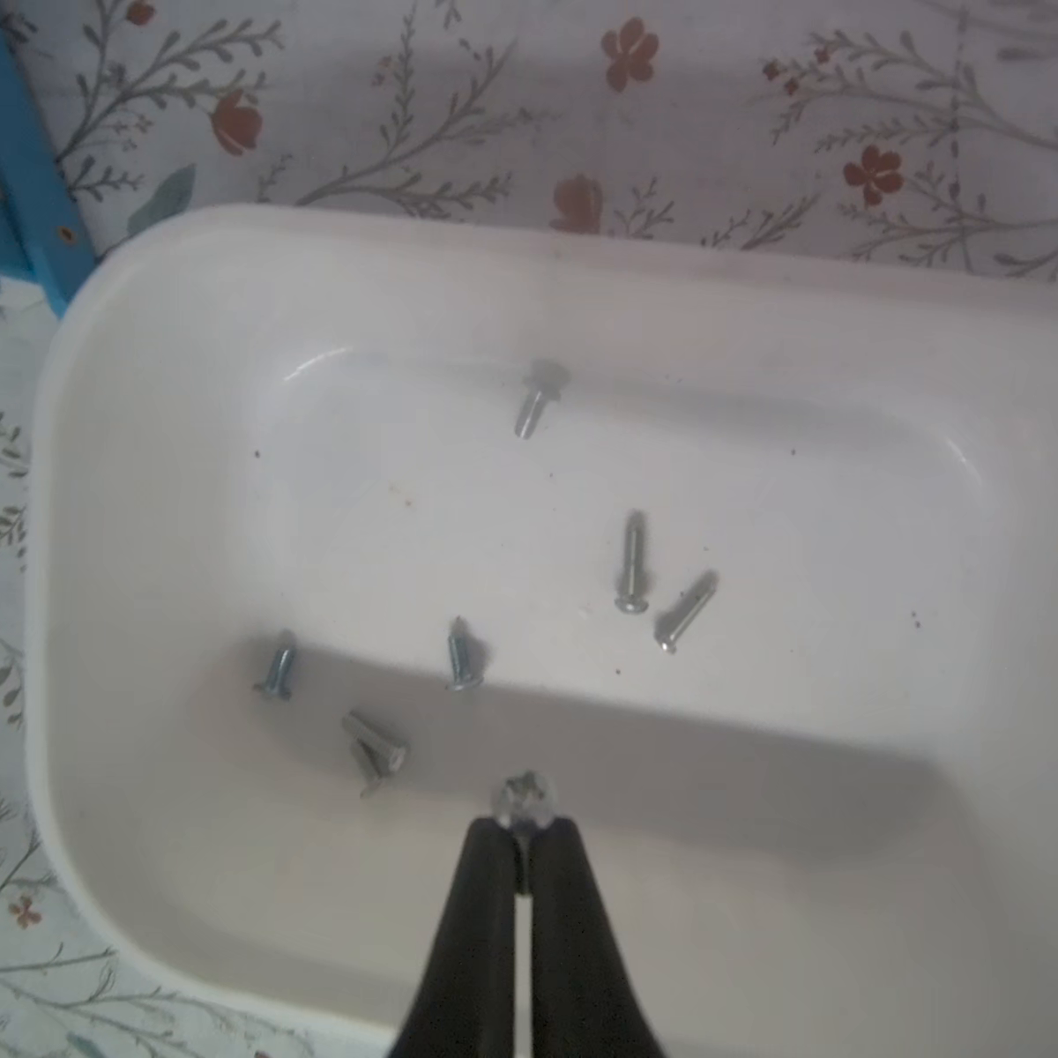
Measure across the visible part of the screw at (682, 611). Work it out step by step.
True size ≈ 2.5 cm
Endpoints: (661, 646), (709, 571)
Size in pixels = √((709 − 661)² + (646 − 571)²) = 89 px
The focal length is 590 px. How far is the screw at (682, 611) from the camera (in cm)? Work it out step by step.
Depth = focal length × true size ÷ size in pixels = 590 × 2.5 ÷ 89 = 16.6 cm
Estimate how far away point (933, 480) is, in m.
0.167
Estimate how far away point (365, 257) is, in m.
0.121
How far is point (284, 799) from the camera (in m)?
0.188
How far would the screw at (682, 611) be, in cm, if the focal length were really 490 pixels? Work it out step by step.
Depth = focal length × true size ÷ size in pixels = 490 × 2.5 ÷ 89 = 13.8 cm
